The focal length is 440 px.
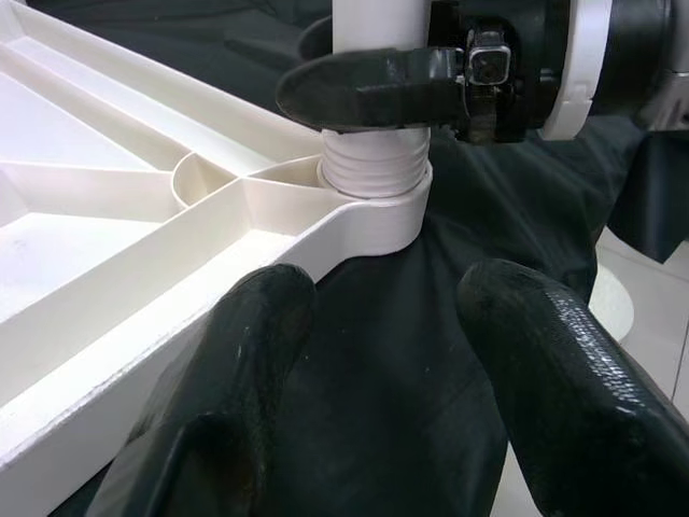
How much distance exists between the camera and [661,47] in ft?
0.391

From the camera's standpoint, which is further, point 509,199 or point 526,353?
point 509,199

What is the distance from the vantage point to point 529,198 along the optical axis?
9.15 inches

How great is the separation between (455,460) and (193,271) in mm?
111

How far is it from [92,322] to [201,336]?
0.087 meters

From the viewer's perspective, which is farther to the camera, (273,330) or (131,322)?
(131,322)

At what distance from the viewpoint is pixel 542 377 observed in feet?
0.219

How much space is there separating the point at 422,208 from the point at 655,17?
9.7cm

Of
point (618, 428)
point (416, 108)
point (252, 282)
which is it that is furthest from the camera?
point (416, 108)

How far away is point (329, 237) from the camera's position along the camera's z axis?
0.549 feet

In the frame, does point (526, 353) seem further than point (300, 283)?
No

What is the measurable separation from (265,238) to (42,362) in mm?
85

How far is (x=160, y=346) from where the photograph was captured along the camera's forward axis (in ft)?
0.356

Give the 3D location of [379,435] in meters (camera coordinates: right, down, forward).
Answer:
(0.010, 0.055, 0.135)

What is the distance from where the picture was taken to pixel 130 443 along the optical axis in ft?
0.188

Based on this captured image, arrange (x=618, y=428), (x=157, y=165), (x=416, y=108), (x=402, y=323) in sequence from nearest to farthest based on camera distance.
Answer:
(x=618, y=428) → (x=416, y=108) → (x=402, y=323) → (x=157, y=165)

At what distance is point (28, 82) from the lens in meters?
0.291

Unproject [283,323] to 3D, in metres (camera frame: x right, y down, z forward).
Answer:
(-0.011, 0.012, 0.078)

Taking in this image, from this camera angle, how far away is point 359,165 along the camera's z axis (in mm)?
161

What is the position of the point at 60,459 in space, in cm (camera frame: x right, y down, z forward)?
(-6.5, 4.6, 9.8)

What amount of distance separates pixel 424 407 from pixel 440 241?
87mm

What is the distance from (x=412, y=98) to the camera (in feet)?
0.417

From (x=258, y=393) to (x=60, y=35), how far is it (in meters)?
0.349
